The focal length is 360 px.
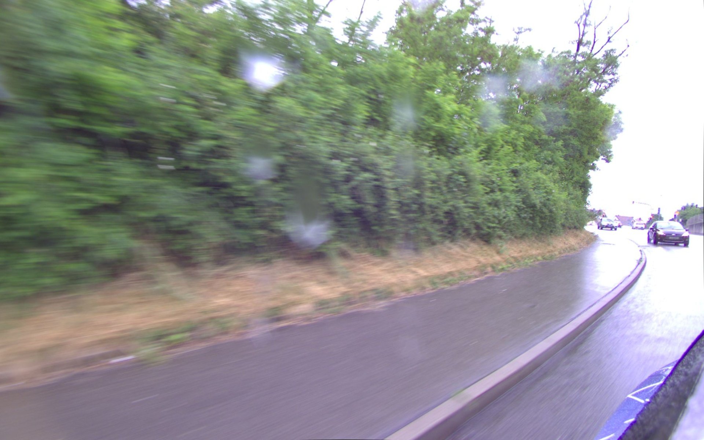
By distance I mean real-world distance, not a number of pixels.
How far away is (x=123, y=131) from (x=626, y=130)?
2712 centimetres

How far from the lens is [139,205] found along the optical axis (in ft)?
13.7

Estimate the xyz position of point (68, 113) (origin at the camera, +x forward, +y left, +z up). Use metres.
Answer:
(4.06, 3.11, 1.10)

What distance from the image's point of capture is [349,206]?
670 cm

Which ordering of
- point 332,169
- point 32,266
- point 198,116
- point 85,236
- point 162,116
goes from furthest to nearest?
1. point 332,169
2. point 198,116
3. point 162,116
4. point 85,236
5. point 32,266

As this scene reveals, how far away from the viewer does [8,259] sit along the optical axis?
3.41m

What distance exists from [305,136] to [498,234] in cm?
728

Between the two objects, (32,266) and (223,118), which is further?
(223,118)

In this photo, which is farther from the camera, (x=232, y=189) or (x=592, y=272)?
(x=592, y=272)

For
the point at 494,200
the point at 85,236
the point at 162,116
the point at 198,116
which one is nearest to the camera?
the point at 85,236

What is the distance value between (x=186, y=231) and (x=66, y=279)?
1293mm

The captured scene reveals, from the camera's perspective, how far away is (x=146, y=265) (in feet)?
13.6

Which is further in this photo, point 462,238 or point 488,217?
point 488,217

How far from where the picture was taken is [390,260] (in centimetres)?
686

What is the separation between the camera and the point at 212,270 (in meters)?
4.81

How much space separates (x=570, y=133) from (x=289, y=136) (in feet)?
57.6

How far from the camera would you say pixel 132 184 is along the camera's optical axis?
13.3 ft

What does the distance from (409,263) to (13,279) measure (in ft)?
18.9

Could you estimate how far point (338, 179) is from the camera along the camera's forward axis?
598 cm

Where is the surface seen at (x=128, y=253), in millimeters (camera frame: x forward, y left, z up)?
(4044, 2426, -402)

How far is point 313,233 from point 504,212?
6756 millimetres

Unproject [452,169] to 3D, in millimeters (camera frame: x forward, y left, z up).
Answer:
(8734, -2529, 1064)

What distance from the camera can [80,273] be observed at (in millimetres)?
3767
